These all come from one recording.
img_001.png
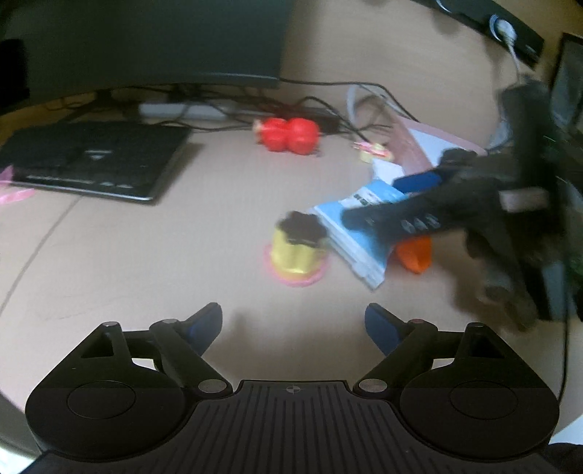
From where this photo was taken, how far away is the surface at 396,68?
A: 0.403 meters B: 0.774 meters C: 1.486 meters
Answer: A
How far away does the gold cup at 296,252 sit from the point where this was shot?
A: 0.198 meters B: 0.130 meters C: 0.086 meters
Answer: A
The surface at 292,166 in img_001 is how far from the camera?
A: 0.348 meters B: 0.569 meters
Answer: A
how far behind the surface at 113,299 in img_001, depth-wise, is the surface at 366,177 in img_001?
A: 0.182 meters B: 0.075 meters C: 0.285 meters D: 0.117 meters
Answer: A
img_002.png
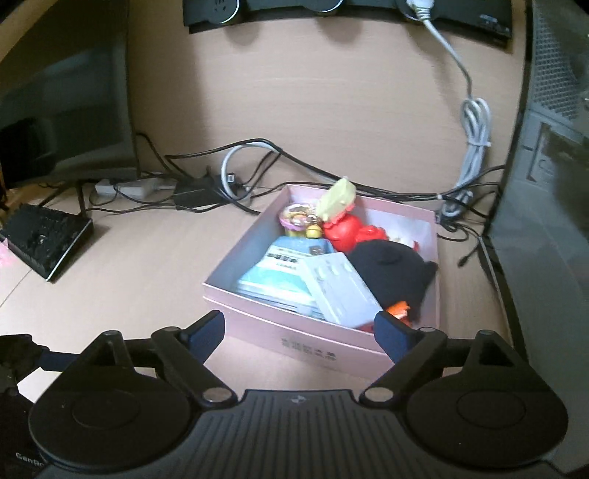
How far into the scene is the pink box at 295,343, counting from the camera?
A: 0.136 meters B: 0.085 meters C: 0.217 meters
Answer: C
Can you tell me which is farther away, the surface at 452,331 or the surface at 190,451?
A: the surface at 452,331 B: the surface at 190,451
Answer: A
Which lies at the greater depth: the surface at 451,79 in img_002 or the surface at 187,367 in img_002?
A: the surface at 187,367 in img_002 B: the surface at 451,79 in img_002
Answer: B
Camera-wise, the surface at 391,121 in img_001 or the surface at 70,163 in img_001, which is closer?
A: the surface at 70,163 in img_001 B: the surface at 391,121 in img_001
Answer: A
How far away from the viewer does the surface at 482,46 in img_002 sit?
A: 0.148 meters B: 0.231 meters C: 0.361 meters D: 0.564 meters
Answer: B
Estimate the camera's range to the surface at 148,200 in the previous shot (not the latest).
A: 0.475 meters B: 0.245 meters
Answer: B
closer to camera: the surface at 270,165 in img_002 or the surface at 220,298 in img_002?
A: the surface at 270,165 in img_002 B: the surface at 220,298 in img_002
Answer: B
